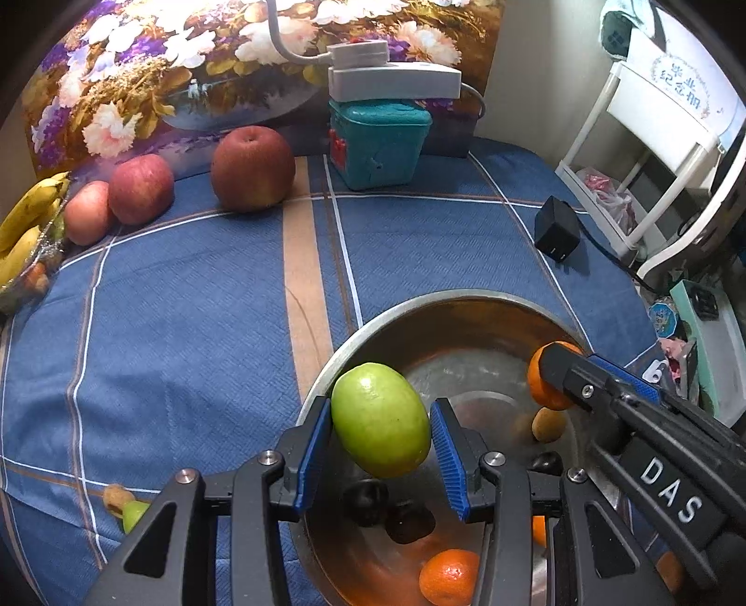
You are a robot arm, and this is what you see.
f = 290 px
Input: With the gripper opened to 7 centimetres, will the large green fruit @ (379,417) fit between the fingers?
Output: Yes
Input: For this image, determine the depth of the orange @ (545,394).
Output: 12.2 centimetres
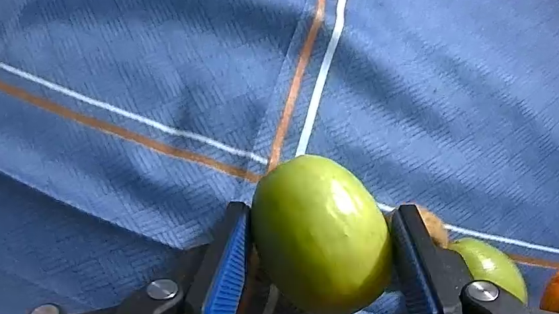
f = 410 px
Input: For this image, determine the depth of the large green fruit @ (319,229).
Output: 10.6 centimetres
